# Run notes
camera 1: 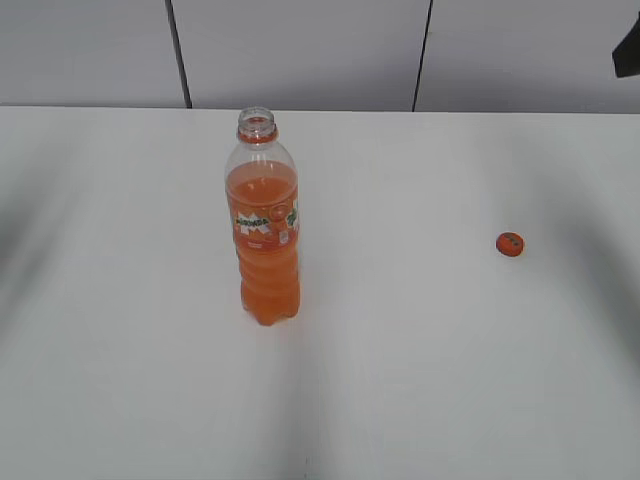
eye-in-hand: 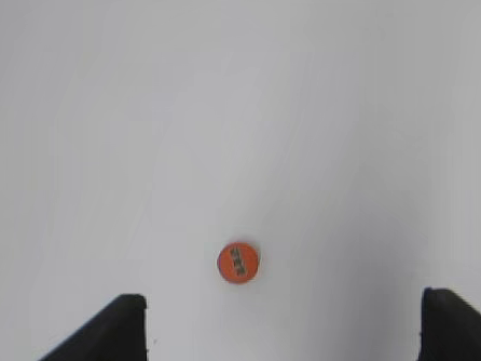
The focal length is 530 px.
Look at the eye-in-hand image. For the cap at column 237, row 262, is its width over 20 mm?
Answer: Yes
